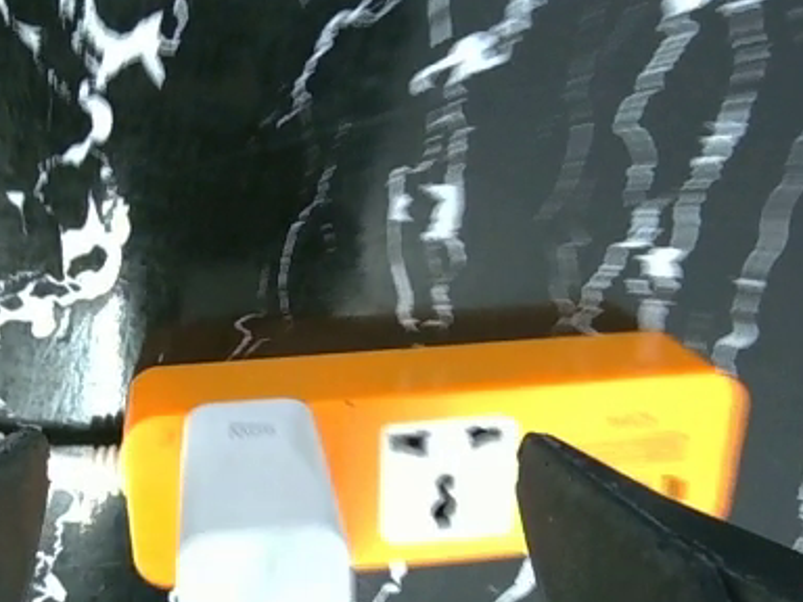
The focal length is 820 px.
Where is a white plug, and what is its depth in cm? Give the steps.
Location: (264, 594)
Edge pixels: (174, 595), (351, 581)
Span in the image = sqrt((351 - 174)**2 + (595 - 581)**2) = 178 px
True span ~ 3.2 cm
Distance = focal length * true span / span in the image = 820 * 3.2 / 178 = 14.7 cm
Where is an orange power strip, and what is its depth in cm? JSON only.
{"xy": [620, 400], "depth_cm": 20.8}
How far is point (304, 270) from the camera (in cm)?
21.7
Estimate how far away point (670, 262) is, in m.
0.229
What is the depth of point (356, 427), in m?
0.202
